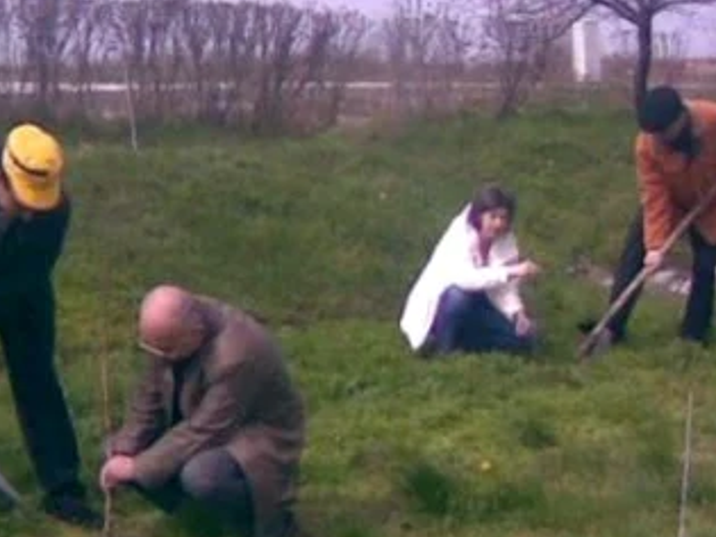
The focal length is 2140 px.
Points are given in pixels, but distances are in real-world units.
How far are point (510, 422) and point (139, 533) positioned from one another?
7.34 ft

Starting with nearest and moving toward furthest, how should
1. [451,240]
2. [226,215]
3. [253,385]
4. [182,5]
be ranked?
[253,385]
[451,240]
[226,215]
[182,5]

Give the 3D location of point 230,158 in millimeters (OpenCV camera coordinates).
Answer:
(-897, -777, 15071)

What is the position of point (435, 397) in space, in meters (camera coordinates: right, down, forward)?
(0.35, 0.59, 9.81)

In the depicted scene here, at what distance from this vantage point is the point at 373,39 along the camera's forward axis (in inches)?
756

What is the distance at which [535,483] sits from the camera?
8008mm

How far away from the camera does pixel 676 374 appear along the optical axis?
10.5 metres

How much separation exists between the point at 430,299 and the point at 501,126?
7747 millimetres

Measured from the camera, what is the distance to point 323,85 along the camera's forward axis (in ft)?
60.5

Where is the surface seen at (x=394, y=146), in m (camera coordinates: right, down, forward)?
(0.29, -0.97, 17.11)

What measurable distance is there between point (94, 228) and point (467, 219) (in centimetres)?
297

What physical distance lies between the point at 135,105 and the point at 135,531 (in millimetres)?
9813

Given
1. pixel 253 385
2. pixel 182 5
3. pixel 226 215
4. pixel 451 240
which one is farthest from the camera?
pixel 182 5

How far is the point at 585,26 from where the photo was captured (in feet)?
69.3

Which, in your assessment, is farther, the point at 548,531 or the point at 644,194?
the point at 644,194

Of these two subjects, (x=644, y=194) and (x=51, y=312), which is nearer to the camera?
(x=51, y=312)

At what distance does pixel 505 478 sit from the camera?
8.10 metres

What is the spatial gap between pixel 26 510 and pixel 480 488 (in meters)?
1.66

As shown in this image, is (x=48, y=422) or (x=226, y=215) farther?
(x=226, y=215)

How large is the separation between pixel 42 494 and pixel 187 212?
5849 millimetres

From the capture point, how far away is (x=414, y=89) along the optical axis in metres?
19.7

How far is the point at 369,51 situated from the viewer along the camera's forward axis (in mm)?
19167

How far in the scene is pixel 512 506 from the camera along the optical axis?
7.76 meters
